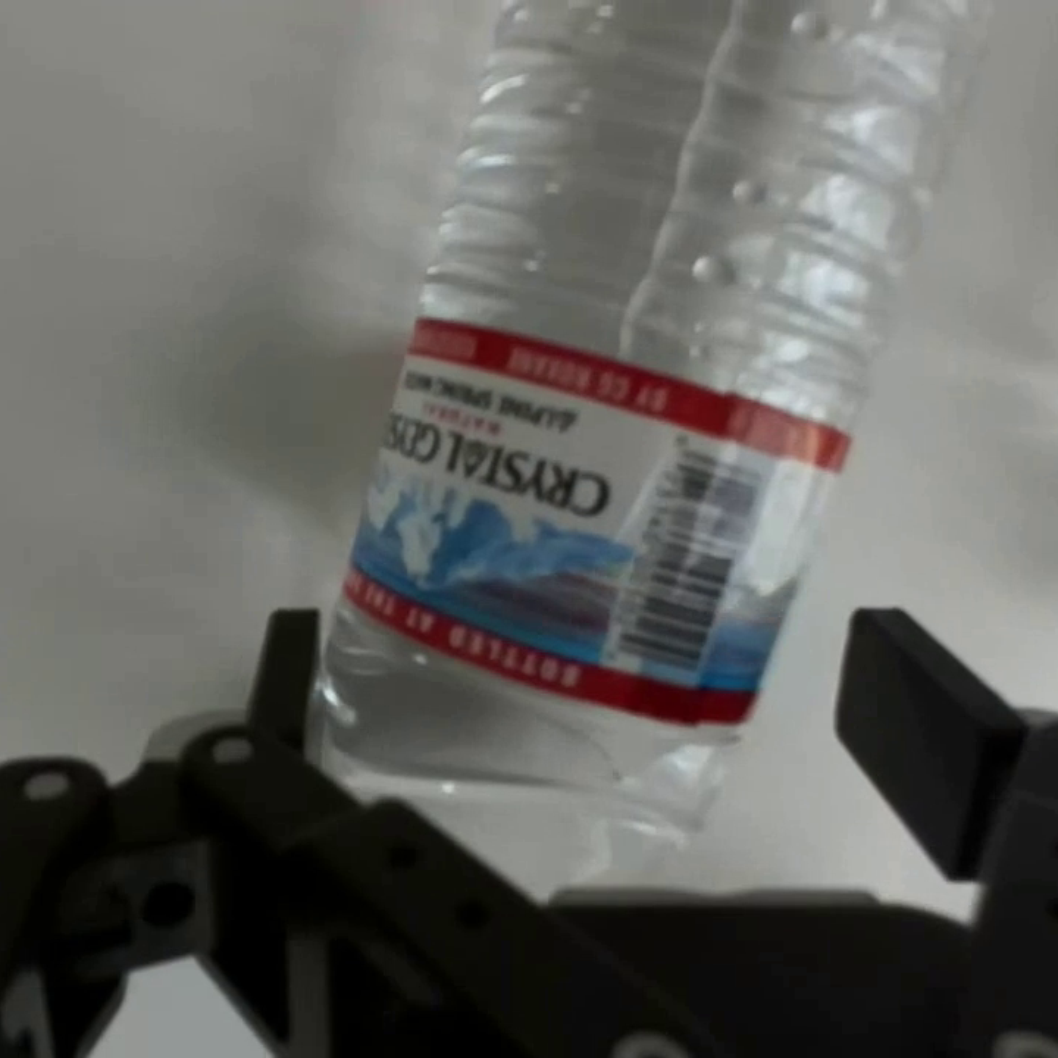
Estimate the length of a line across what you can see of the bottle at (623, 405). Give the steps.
Real size ≈ 5.7 cm
Edge pixels: (410, 341), (839, 471)
Size in the image = √((839 − 410)² + (471 − 341)²) = 448 px
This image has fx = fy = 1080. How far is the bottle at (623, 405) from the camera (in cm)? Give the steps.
Distance = focal length × real size / size in the image = 1080 × 5.7 / 448 = 13.7 cm
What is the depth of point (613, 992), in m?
0.075
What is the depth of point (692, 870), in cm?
20.6
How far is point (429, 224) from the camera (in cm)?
18.1
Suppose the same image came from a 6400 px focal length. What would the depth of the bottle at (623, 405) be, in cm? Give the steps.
Distance = focal length × real size / size in the image = 6400 × 5.7 / 448 = 81.4 cm
